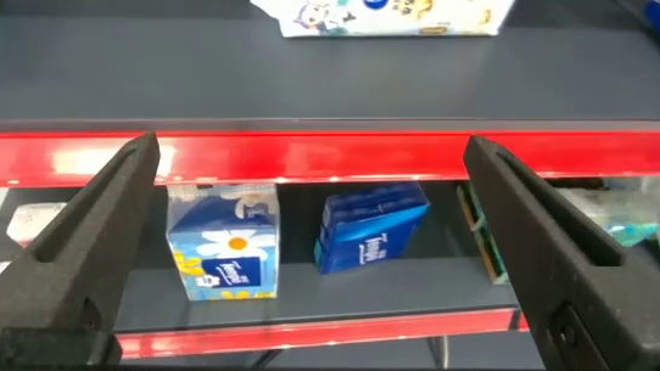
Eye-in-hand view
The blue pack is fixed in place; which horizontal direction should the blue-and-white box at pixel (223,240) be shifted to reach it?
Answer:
right
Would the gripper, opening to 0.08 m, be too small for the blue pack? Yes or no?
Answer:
Yes
